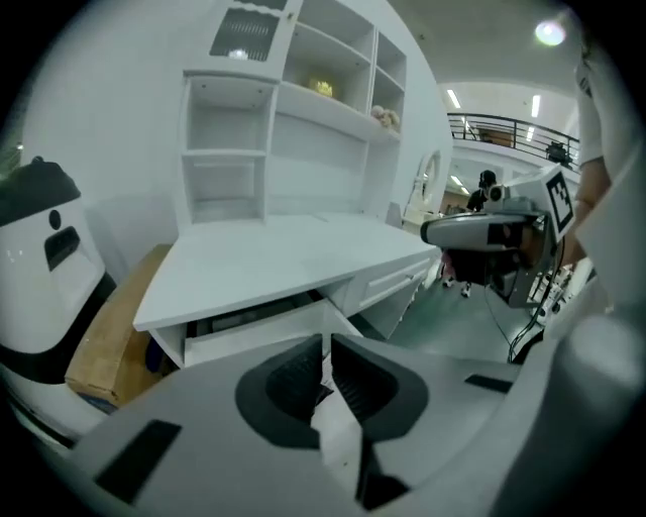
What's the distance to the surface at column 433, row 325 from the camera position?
122.0 cm

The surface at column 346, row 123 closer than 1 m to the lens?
Yes

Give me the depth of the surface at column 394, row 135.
62.7 cm

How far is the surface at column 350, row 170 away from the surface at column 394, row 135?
32.9 cm

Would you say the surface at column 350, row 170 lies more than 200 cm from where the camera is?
No

